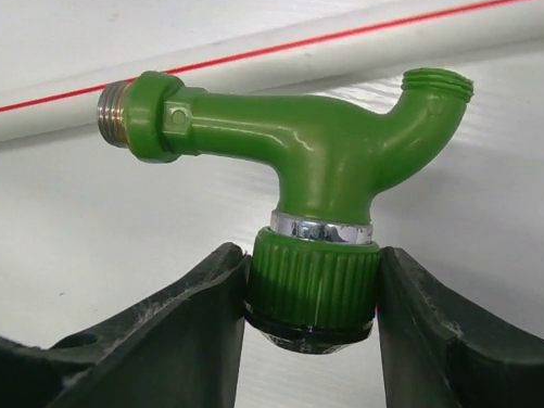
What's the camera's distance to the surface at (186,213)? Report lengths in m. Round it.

It's roughly 0.25 metres from the lens.

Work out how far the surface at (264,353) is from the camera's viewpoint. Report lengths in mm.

Approximately 242 millimetres.

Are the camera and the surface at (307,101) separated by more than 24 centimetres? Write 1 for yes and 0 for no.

0

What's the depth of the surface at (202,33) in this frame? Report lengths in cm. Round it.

The camera is 24 centimetres from the surface at (202,33).

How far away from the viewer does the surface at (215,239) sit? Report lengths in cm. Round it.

Its depth is about 25 centimetres.

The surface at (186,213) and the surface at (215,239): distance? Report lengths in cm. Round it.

Estimated: 2 centimetres.

